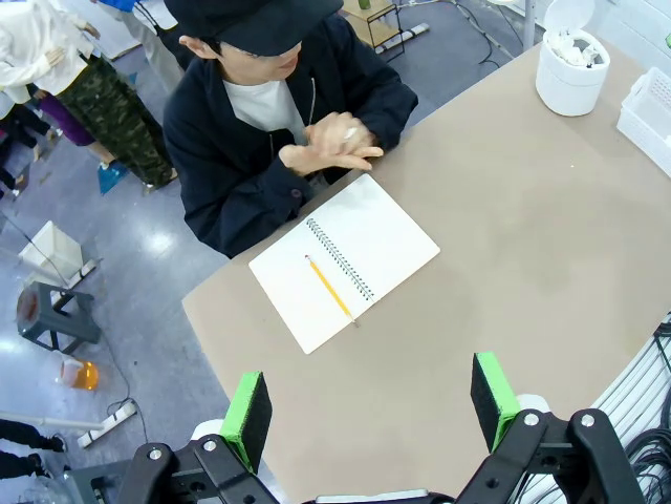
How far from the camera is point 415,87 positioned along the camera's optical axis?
1.903m

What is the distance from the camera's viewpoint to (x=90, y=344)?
5.947 ft

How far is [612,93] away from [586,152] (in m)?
0.214

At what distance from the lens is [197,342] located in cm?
165.5

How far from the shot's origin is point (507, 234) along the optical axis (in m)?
0.595

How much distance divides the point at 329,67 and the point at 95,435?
6.522 feet

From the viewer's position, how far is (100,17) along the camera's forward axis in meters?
2.442

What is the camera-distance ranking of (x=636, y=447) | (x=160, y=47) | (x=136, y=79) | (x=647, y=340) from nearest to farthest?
1. (x=647, y=340)
2. (x=636, y=447)
3. (x=160, y=47)
4. (x=136, y=79)

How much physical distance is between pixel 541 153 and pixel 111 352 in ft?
6.817

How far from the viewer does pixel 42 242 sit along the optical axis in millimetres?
1813

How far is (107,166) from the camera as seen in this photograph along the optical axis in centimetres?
220.6

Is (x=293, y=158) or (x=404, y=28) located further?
(x=404, y=28)

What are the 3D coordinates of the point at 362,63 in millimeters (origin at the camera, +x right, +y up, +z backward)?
(55, 381, -684)

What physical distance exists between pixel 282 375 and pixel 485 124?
1.985 ft

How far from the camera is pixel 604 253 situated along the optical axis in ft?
1.759

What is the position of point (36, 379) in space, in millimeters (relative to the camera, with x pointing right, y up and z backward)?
(-1969, -811, -1852)

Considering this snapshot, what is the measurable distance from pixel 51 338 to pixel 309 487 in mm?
2004

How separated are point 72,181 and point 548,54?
306.3 centimetres

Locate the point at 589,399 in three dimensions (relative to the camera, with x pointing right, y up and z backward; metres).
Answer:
(0.396, -0.222, -0.465)

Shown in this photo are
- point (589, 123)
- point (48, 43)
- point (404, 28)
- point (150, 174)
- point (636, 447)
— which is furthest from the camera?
point (404, 28)

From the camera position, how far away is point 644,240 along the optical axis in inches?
20.43

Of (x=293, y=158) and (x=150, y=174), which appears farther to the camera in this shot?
(x=150, y=174)

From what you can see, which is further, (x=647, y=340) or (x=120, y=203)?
(x=120, y=203)
